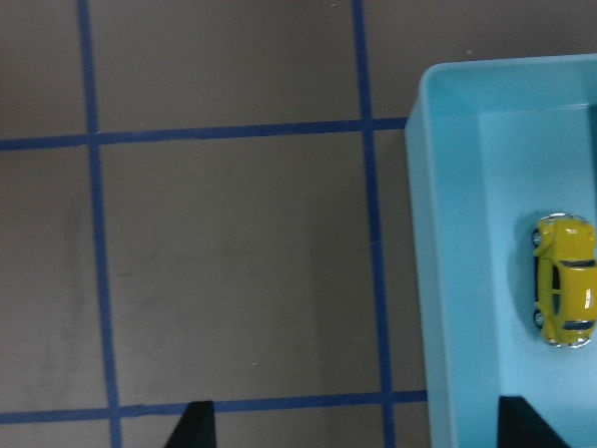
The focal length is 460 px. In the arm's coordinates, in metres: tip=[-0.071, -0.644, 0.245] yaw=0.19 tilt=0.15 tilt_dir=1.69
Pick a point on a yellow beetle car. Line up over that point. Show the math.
Yellow beetle car: at (569, 276)
Going straight down, the gripper lands at: (331, 323)
Offset right in the image ≈ 0.188 m
Offset up in the image ≈ 0.039 m
Image right, in the arm's axes = (cos(yaw), sin(yaw)) = (cos(0.19), sin(0.19)) = (0.982, 0.189)
Image up, in the arm's axes = (-sin(yaw), cos(yaw)) = (-0.189, 0.982)
Move = offset right × image right + offset up × image up = 0.188 × (0.982, 0.189) + 0.039 × (-0.189, 0.982) = (0.177, 0.074) m
Goal = tip + move = (-0.071, -0.644) + (0.177, 0.074) = (0.106, -0.570) m
Distance to move = √(0.177² + 0.074²) = 0.192 m
Already lined up (within 0.02 m)? 0.192 ≥ 0.02, so no
